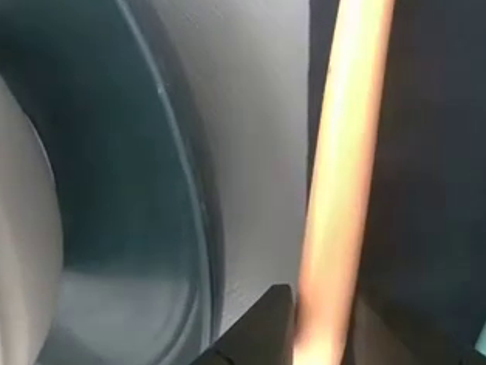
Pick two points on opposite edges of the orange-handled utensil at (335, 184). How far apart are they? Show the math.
Real size ≈ 1.1 cm
Edge pixels: (312, 181), (370, 189)
Size in the image = √((370 - 312)² + (189 - 181)²) = 59 px
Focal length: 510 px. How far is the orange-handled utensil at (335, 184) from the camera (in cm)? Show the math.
Distance = focal length × real size / size in the image = 510 × 1.1 / 59 = 9.5 cm
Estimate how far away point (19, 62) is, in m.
0.14
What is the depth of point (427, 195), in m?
0.10
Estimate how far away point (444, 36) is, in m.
0.09
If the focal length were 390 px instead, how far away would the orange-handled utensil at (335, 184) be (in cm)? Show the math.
Distance = focal length × real size / size in the image = 390 × 1.1 / 59 = 7.3 cm
